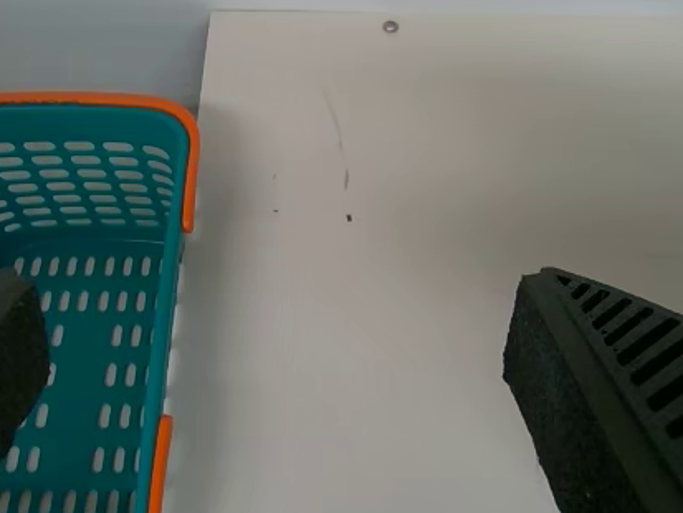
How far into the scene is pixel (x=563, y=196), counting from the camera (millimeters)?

521 mm

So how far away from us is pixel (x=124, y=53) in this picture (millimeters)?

643 mm

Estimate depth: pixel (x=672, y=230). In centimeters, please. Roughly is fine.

51 cm

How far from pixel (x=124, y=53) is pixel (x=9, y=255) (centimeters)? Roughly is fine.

23 cm

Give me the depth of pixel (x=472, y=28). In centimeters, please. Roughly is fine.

60 cm

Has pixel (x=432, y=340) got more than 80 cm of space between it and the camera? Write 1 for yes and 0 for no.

0

